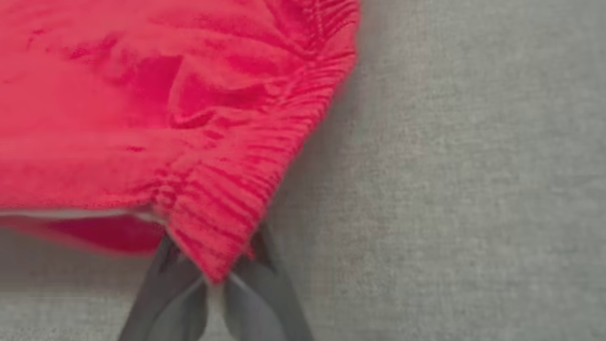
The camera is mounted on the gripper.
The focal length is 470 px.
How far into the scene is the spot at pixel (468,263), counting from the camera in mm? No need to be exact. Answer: ~128 mm
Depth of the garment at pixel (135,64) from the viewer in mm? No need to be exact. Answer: ~170 mm
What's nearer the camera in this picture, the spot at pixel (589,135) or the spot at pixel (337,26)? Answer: the spot at pixel (589,135)
